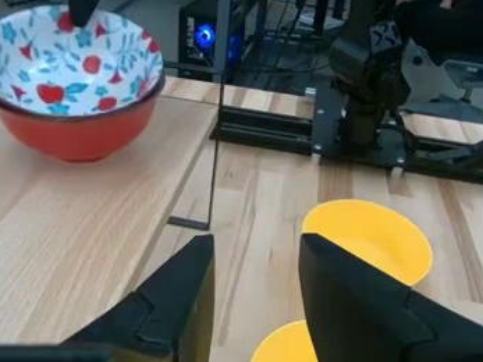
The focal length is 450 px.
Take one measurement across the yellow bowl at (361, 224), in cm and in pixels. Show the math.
Real size: about 11.6 cm
Edge pixels: (318, 206), (431, 263)
Size in the image = sqrt((431 - 318)^2 + (263 - 206)^2) = 127 px
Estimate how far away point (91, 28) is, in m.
0.336
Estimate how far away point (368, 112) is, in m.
0.575
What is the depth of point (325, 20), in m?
2.977
